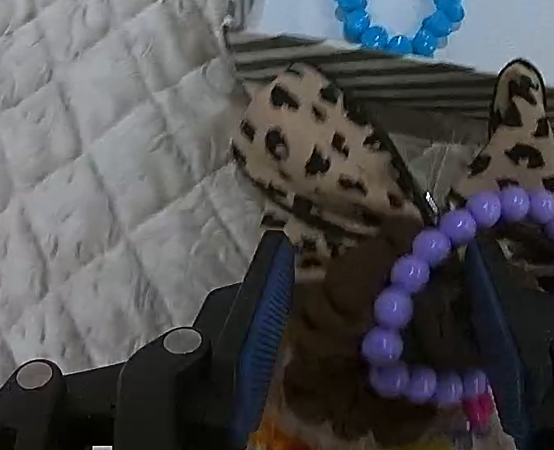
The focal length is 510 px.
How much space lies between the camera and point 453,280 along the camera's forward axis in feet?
0.392

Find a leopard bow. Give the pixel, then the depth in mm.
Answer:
[318,149], 133 mm

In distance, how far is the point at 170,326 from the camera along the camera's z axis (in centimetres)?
15.4

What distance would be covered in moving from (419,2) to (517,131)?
0.248ft

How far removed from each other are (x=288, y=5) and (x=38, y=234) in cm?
12.1

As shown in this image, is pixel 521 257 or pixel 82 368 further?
pixel 82 368

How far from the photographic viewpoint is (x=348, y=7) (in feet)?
0.544

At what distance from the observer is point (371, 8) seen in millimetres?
169

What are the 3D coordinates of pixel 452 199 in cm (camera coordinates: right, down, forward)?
(4.6, -0.6, 12.8)

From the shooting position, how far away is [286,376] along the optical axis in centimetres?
14.2

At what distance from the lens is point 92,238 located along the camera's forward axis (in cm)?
16.2

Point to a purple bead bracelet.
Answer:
(425, 273)

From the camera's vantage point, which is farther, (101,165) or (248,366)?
(101,165)

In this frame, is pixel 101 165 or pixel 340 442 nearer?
pixel 340 442

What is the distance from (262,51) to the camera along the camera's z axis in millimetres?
143

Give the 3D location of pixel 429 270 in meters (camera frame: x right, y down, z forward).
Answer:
(0.036, 0.011, 0.118)

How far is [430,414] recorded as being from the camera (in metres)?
0.128

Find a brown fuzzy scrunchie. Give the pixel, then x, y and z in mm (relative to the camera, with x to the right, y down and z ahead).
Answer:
(351,381), at (18, 41, 127)

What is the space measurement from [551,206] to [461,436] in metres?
0.073

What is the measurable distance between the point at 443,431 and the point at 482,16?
0.477ft
